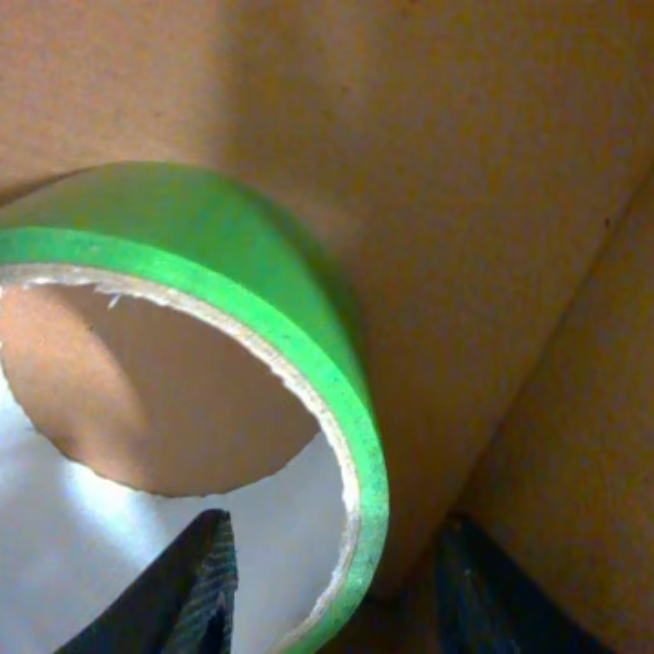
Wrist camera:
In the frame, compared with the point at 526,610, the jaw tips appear higher.
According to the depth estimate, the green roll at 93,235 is 2.5 in from the camera.
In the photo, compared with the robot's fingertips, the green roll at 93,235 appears higher.
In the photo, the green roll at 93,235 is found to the left of the gripper.
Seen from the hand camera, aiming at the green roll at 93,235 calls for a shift up.
